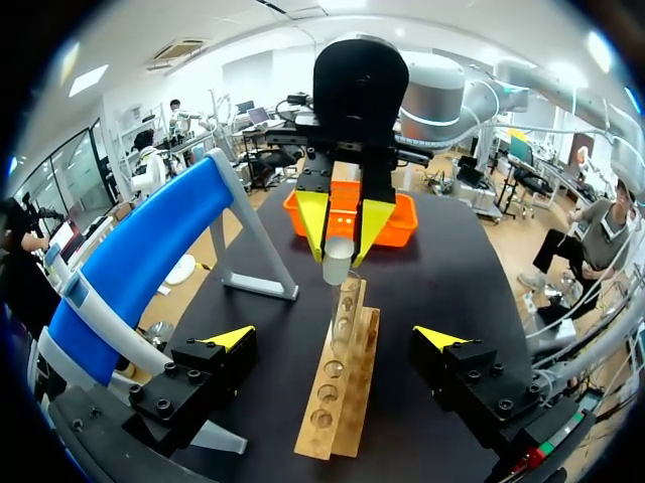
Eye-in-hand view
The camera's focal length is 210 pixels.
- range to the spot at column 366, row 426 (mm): 217
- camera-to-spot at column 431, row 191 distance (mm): 2295
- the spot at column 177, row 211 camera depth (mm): 173
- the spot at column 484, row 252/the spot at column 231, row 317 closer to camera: spot at column 231, row 317
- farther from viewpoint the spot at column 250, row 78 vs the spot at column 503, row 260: spot at column 250, row 78
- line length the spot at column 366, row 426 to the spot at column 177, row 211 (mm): 347
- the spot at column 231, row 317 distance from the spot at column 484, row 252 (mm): 604
